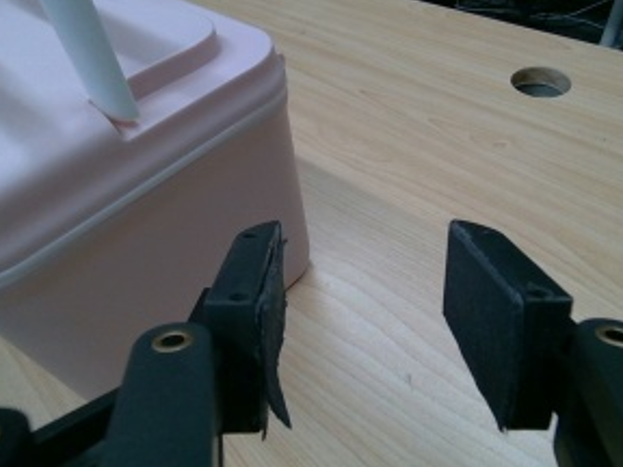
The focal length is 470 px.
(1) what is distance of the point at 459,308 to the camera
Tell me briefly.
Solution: Roughly 9.3 centimetres.
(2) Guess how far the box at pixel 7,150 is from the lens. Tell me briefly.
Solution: Somewhere near 14.9 centimetres.
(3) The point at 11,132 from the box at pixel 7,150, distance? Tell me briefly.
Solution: I'd say 0.9 centimetres.
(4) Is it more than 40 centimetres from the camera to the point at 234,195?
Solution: No.
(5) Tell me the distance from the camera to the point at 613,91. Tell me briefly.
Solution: I'd estimate 38.2 centimetres.
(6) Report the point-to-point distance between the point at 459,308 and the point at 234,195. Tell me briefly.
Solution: ~13.6 centimetres
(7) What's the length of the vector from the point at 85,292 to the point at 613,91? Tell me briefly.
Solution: Close to 41.9 centimetres.
